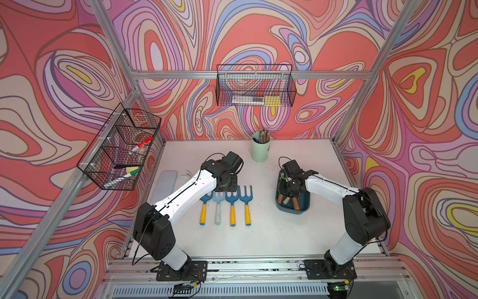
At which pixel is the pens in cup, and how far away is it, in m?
(264, 133), 1.011 m
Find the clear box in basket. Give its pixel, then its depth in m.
(243, 100), 0.835 m
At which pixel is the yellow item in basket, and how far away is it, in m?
(276, 100), 0.936 m
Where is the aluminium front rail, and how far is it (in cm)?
(276, 277), 74.3 cm
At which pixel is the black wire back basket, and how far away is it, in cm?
(252, 85), 98.3 cm
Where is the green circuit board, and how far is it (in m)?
(183, 288), 0.715 m
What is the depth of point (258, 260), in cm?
78.9
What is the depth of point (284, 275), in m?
0.742
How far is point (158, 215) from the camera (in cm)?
46.0
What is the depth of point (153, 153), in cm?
118.6
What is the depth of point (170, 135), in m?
1.241
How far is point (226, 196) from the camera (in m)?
0.966
